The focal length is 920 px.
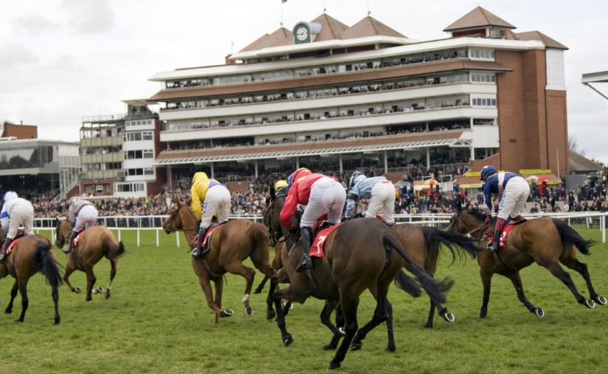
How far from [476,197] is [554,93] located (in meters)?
22.9

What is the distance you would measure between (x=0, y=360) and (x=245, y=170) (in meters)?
61.5

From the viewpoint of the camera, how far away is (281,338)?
9976mm

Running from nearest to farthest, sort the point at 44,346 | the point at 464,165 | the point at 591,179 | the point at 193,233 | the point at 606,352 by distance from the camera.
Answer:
the point at 606,352, the point at 44,346, the point at 193,233, the point at 591,179, the point at 464,165

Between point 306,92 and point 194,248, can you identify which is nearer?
point 194,248

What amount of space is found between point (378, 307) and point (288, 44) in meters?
62.3

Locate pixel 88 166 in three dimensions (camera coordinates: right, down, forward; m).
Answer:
(-18.49, -1.75, 78.94)

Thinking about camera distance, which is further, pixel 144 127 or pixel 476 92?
pixel 144 127

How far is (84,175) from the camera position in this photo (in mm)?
78259

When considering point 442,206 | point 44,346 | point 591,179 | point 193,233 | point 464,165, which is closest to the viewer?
point 44,346

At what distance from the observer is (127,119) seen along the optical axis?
7768 cm

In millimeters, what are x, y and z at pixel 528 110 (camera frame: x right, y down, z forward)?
(15465, -5285, 63391)

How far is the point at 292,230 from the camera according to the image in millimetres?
9291

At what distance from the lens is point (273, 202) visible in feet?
33.8

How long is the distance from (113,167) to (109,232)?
64.7 meters

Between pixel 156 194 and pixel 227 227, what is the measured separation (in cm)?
6368

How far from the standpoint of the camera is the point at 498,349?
28.5 feet

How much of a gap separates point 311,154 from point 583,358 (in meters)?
58.6

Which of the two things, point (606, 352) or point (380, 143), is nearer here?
point (606, 352)

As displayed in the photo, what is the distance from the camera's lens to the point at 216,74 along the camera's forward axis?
72876 millimetres

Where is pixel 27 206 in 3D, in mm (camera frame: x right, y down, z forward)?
(-3941, 281, 13100)

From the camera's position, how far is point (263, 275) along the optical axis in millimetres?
18413

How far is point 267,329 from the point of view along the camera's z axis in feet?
35.5
